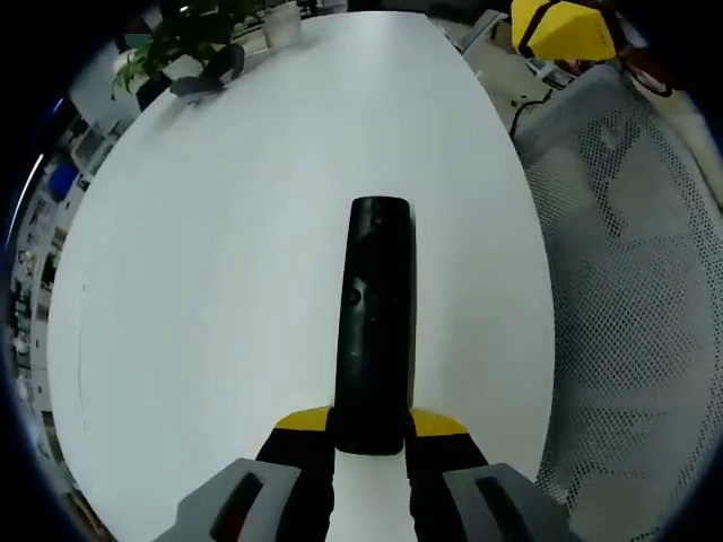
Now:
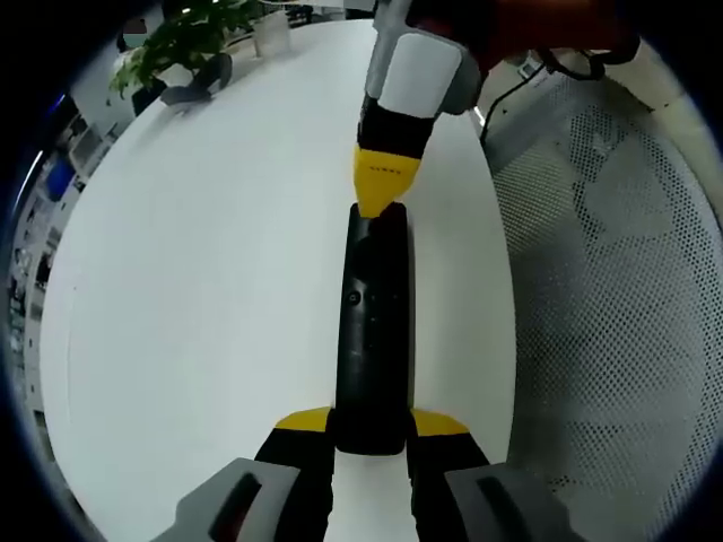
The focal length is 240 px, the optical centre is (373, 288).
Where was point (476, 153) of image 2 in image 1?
[505, 146]
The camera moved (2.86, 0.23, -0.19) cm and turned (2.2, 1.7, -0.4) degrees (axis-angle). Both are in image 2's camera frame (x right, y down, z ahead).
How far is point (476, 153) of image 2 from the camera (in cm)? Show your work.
Same point in image 1: (505, 146)
Lens distortion: too large to triangulate
Depth by eye ≈ 18.7 cm
